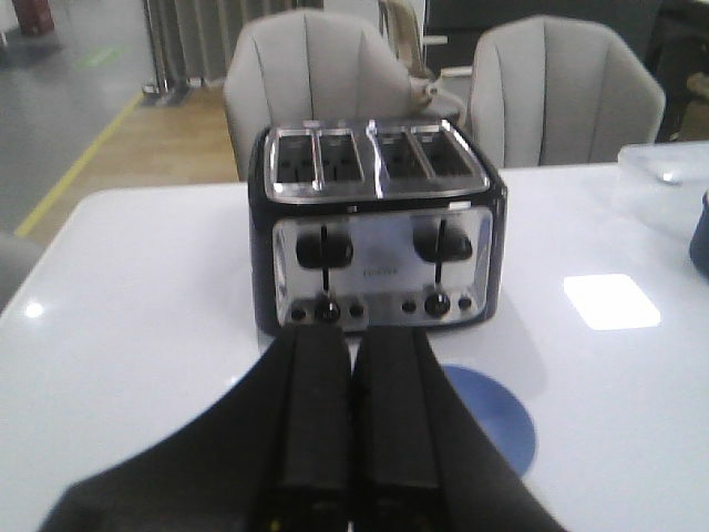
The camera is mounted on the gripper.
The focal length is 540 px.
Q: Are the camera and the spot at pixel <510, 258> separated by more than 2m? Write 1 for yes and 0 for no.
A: 0
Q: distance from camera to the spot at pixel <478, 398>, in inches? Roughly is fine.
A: 19in
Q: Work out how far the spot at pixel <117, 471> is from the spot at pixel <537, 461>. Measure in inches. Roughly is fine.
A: 19in
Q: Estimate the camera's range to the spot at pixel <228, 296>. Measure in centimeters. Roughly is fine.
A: 67cm
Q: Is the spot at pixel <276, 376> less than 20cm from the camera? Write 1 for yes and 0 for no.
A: 1
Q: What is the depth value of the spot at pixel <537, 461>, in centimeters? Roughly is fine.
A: 47cm
